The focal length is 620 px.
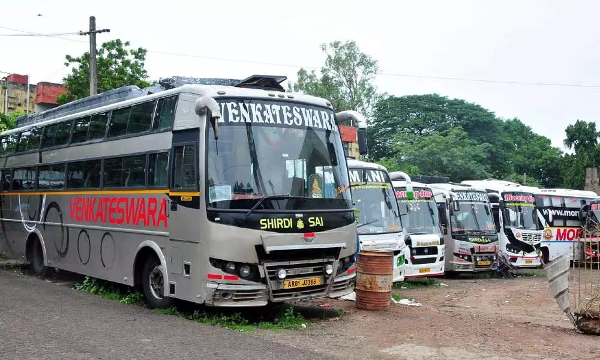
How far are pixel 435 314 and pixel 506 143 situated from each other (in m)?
47.9

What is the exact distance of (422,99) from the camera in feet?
181

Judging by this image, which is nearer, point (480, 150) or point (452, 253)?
point (452, 253)

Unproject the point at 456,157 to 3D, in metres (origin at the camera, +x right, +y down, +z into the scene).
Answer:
(11.41, -1.64, 45.38)

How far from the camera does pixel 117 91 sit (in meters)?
12.3

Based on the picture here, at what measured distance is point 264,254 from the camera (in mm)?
8766

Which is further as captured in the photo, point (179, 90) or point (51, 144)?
point (51, 144)

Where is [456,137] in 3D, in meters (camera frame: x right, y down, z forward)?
(12.44, -3.41, 49.66)

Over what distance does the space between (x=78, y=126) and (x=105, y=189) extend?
205 cm

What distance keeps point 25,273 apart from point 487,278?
13.2 metres

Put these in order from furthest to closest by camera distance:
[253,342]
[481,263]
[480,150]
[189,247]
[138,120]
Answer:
[480,150] → [481,263] → [138,120] → [189,247] → [253,342]

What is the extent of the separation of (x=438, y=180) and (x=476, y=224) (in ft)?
20.2

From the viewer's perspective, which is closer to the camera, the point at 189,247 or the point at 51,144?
the point at 189,247

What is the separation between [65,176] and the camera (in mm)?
12812

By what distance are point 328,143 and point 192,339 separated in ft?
12.2

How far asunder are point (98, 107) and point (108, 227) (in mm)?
2654

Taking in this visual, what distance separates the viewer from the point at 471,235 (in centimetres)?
1867

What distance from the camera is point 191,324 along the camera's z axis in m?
8.74

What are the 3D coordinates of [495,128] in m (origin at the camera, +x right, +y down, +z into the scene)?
(17.23, -4.57, 54.91)

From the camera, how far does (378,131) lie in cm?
5441

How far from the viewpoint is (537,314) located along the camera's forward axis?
39.2 ft

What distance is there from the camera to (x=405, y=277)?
50.6ft

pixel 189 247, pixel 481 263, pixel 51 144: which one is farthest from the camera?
pixel 481 263
